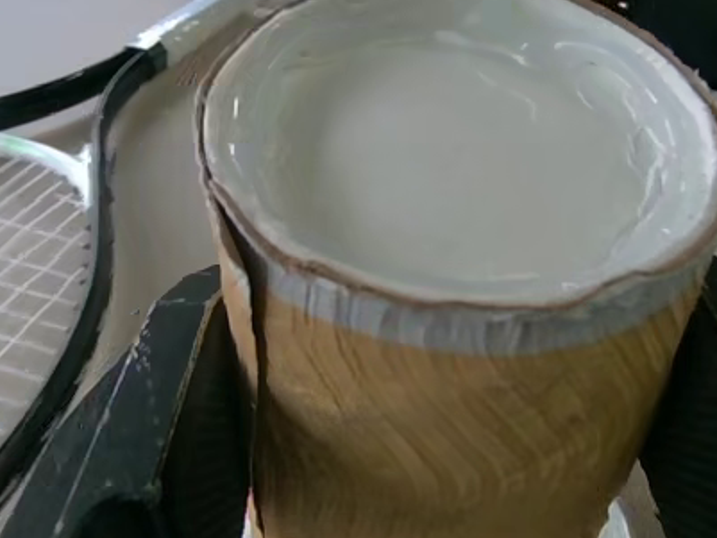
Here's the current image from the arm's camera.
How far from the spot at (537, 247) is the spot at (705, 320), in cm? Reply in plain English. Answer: Taking depth into account, the spot at (705, 320) and the spot at (537, 247) are 2.3 centimeters apart.
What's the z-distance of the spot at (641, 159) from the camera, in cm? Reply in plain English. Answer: The spot at (641, 159) sits 7.1 centimeters from the camera.
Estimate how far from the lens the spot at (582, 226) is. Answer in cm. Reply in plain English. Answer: In this image, the depth of the spot at (582, 226) is roughly 6.6 centimeters.
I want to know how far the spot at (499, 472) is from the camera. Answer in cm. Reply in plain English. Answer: The camera's distance to the spot at (499, 472) comes out to 6.6 centimeters.
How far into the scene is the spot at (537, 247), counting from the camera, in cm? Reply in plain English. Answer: The camera sees the spot at (537, 247) at a depth of 6.5 centimeters.
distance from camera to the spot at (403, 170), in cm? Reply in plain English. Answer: The photo places the spot at (403, 170) at a depth of 7.2 centimeters.
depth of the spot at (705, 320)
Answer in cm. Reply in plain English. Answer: In camera coordinates, the spot at (705, 320) has a depth of 7.3 centimeters.
